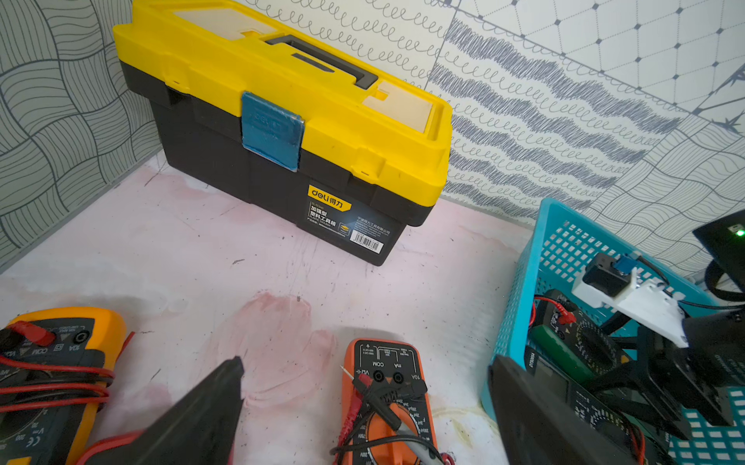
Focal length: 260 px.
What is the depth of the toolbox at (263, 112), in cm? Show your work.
True size ≈ 34.4 cm
Edge pixels: (116, 43), (438, 196)
Apparent size = √((438 − 116)² + (196 − 43)²) = 357 px
Distance = focal length × true size ÷ apparent size = 260 × 34.4 ÷ 357 = 25.1 cm
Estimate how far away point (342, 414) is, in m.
0.223
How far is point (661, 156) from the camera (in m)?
0.467
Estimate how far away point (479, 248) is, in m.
0.459
